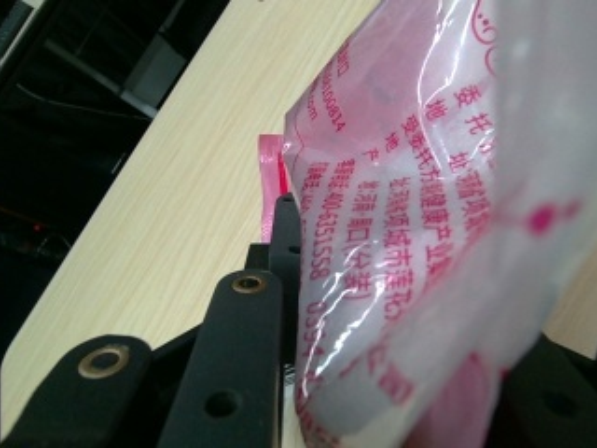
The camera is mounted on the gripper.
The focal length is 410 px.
<question>Is pixel (144, 36) or is pixel (444, 301) the farther one from the camera?</question>
<answer>Pixel (144, 36)</answer>
<question>does pixel (96, 191) exceed 0.9 metres in distance from the camera</question>
<answer>Yep</answer>
<question>0.09 metres: is pixel (239, 336) farther than that from the camera?</question>
<answer>Nope</answer>
<question>Along the viewing direction, how far away is pixel (68, 34) (m)?</question>
<answer>1.40 metres</answer>
<question>Estimate depth: pixel (523, 359). In m, please.</question>
<answer>0.06 metres</answer>
